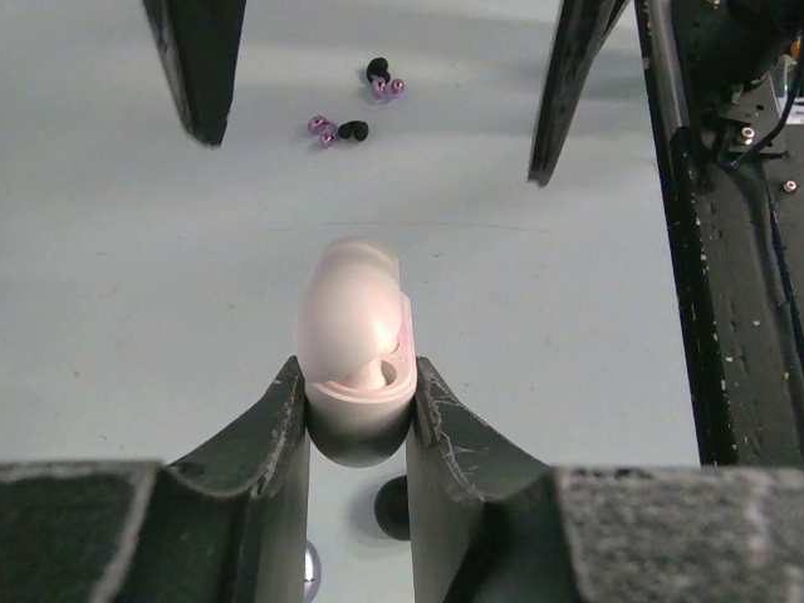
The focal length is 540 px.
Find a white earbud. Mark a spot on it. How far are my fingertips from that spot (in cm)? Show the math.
Where the fingertips would meet: at (366, 371), depth ≈ 14.9 cm
White earbud: at (354, 351), depth ≈ 10.8 cm
Forward = object depth − fingertip depth = 10.8 − 14.9 = -4.1 cm
Right of the fingertips ≈ -0.2 cm
Down from the fingertips ≈ -0.9 cm
Straight-line distance = √(forward² + right² + down²) = √((-4.1)² + (-0.2)² + (-0.9)²) = 4.2 cm
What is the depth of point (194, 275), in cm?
43.9
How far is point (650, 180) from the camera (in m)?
0.46
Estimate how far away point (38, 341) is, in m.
0.42
